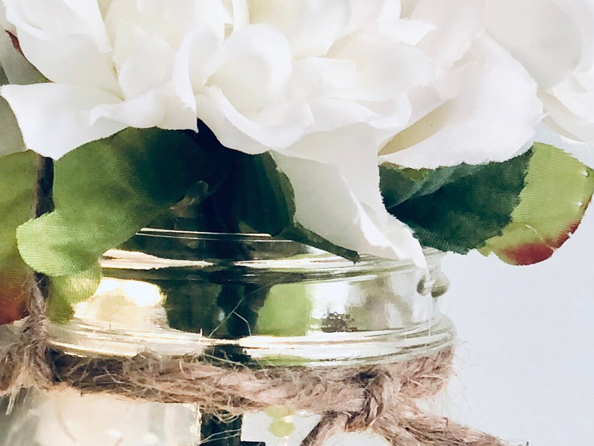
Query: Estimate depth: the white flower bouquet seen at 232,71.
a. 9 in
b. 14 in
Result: b
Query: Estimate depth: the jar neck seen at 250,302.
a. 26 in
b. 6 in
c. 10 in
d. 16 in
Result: d
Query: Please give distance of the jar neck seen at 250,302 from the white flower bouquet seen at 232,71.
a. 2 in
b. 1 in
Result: a
